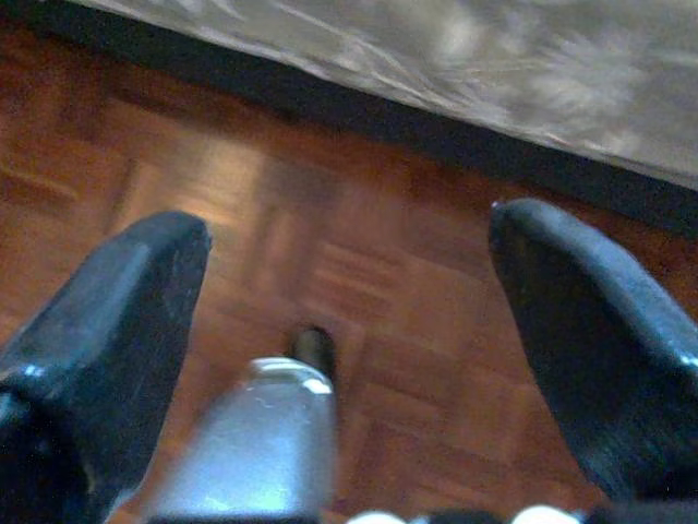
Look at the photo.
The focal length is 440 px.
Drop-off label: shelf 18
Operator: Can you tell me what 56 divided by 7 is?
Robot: 8
Operator: Please tell me the depth of the spot at (435, 43) as seen from the camera. Give it in cm.
Robot: 35.8 centimeters
Operator: Range to pixel (582, 326) in cm?
Robot: 6.9 centimeters
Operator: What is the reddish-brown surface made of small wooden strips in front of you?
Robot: A parquet floor
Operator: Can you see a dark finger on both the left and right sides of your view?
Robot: Yes, on both sides
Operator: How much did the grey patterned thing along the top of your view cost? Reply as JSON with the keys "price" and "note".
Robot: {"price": null, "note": "can't tell the price from the photo"}
Operator: Work out how far pixel (512, 444) is from the camera's viewpoint. Give it in cm.
Robot: 67.2 centimeters
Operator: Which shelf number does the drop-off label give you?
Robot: Shelf 18
